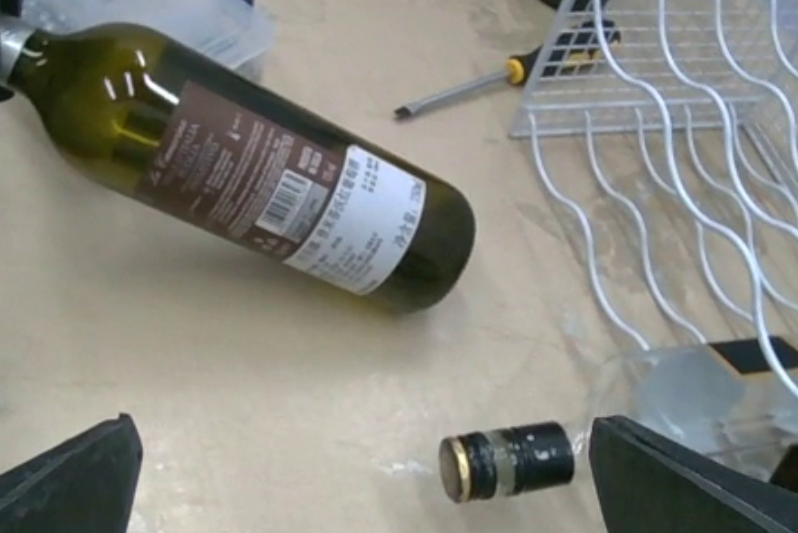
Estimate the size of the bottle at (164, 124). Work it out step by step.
Physical size ≈ 23.0 cm
Endpoints: (3, 44), (460, 273)
Size in the image = √((460 - 3)² + (273 - 44)²) = 511 px
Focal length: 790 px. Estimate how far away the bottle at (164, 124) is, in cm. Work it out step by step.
Depth = focal length × physical size / size in the image = 790 × 23.0 / 511 = 35.6 cm
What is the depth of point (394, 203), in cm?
36.8
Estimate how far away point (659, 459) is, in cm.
11.4
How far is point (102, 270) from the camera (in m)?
0.415
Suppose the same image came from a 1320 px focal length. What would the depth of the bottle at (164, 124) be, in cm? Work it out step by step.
Depth = focal length × physical size / size in the image = 1320 × 23.0 / 511 = 59.4 cm
